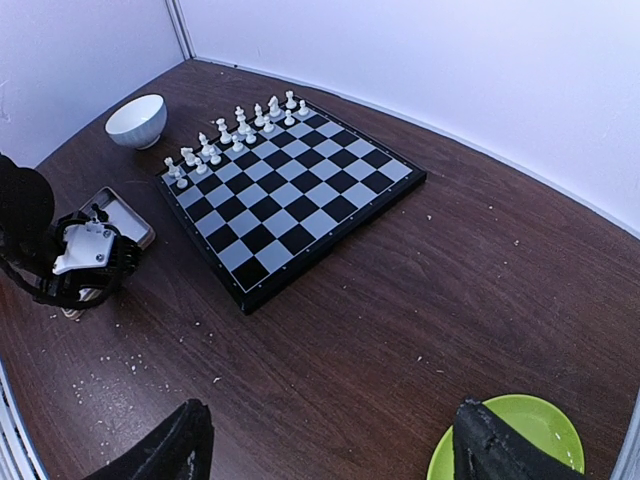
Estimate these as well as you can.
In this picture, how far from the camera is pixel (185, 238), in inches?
Estimated at 16.1 inches.

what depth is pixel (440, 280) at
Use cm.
34.5 centimeters.

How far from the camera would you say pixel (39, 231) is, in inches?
Roughly 8.5 inches.

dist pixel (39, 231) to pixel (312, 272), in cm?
They're about 27.5 centimeters apart.

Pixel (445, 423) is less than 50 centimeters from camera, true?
yes

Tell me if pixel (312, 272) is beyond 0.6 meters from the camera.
no

